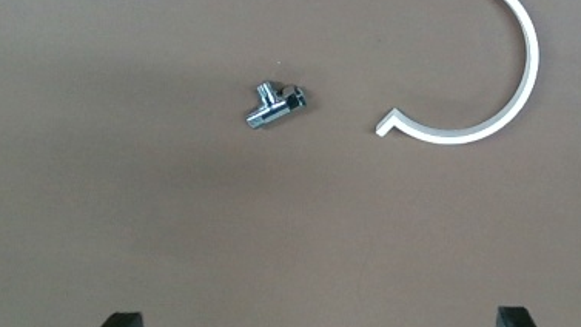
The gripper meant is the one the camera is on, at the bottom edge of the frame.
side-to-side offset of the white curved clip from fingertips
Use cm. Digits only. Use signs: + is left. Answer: -4.2
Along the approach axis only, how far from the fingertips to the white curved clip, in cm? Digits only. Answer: 40.6
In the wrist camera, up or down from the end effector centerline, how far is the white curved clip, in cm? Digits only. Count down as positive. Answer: -0.7
